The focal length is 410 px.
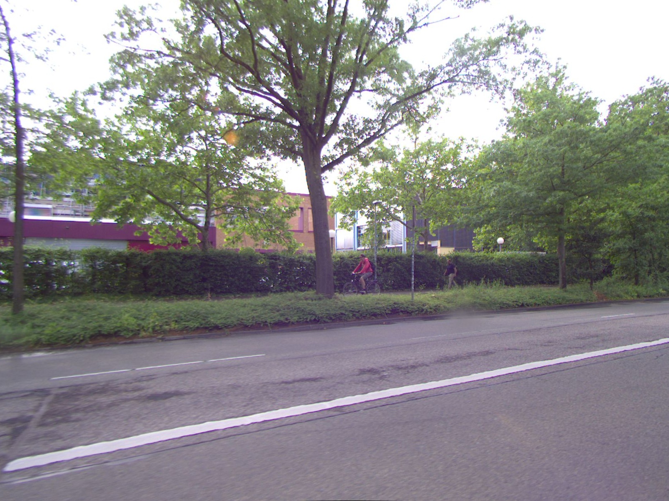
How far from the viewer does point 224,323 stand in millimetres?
9755

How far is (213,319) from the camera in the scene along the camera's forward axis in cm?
991

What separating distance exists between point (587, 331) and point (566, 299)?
8927 millimetres

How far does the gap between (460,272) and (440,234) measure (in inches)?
1602

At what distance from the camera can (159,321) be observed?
9.29m

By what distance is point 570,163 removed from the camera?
53.4 ft

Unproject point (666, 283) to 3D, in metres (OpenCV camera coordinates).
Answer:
(17.13, 1.62, 20.45)

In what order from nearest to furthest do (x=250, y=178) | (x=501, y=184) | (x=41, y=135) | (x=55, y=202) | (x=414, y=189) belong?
(x=41, y=135)
(x=501, y=184)
(x=250, y=178)
(x=414, y=189)
(x=55, y=202)

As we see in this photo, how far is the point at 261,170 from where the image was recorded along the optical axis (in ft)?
76.4

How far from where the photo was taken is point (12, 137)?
925cm

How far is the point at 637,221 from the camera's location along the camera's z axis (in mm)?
19556

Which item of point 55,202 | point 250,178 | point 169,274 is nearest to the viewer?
point 169,274

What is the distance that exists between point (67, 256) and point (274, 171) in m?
9.73

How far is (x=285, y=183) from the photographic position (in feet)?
71.7

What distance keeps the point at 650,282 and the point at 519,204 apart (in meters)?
8.38

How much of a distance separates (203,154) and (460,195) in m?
15.5

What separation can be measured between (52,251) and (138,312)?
372 inches

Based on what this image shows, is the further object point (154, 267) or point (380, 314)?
point (154, 267)

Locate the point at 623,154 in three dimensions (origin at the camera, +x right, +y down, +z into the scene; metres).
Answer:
(11.40, -3.64, 15.73)

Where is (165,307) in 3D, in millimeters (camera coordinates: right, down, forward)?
(-3979, 1299, 9936)

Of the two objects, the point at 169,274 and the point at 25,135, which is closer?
the point at 25,135

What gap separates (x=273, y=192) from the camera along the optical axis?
63.6 feet

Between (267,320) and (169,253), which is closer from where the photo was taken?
(267,320)
